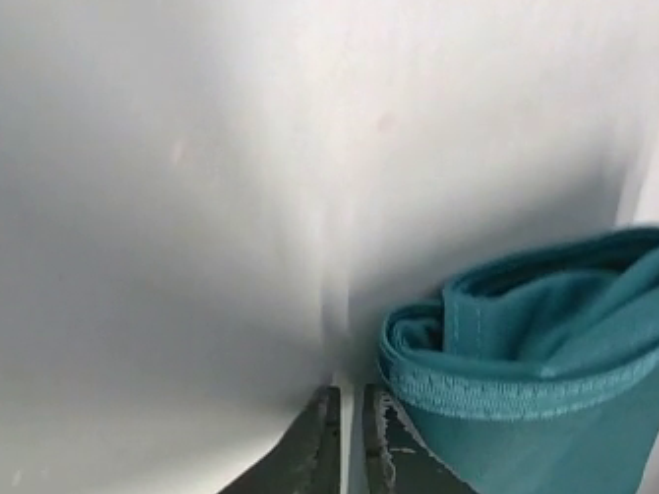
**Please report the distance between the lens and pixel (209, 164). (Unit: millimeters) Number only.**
112

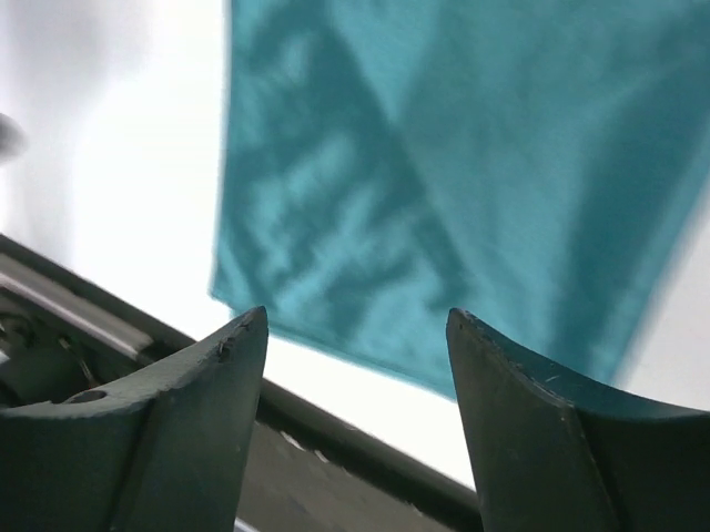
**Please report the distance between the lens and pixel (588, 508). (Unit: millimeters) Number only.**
64

